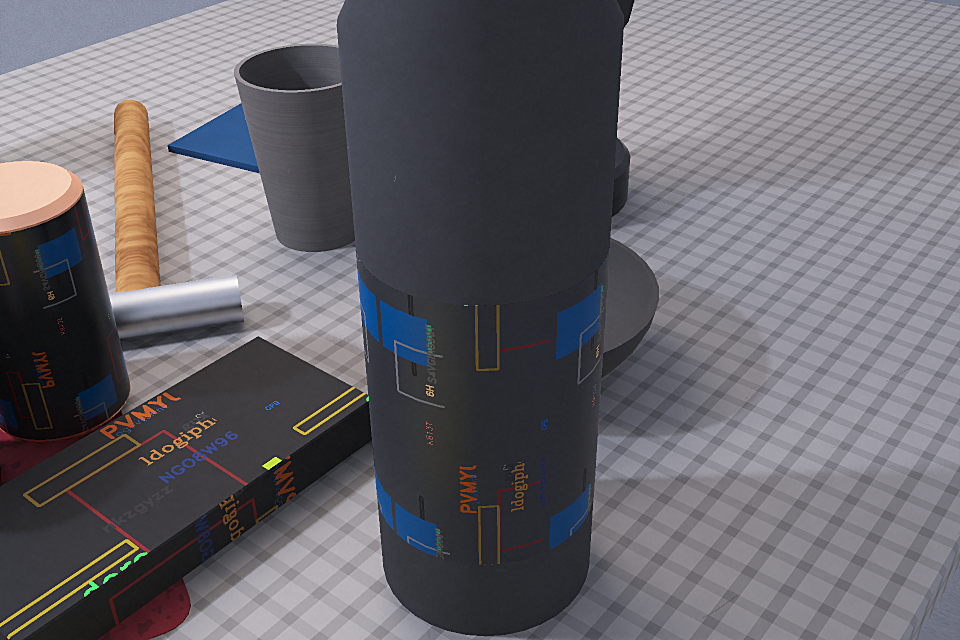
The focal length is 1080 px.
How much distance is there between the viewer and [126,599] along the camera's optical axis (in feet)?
1.408

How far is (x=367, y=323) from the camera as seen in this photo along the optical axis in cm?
37.4

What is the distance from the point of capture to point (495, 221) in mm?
323

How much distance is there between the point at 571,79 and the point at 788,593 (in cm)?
24.6

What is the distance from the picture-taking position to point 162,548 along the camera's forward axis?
0.435m

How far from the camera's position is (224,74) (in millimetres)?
930

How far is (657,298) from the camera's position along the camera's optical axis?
543mm

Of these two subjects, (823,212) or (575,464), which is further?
(823,212)

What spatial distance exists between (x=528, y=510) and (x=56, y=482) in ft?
0.699

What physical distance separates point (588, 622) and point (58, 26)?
12.702ft

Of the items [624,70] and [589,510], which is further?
[624,70]

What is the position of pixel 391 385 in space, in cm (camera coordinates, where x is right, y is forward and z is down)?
(-3.1, 37.4, 2.3)

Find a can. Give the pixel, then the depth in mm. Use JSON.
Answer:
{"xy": [54, 310], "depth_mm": 486}

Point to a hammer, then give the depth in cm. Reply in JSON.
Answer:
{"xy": [139, 249], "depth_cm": 63.0}

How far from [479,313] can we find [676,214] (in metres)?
0.399

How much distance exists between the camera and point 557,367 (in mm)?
362

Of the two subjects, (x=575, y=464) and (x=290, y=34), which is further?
(x=290, y=34)

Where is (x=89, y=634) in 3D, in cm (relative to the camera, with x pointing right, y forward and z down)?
(-15.2, 42.0, 12.2)

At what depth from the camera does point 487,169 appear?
12.33 inches
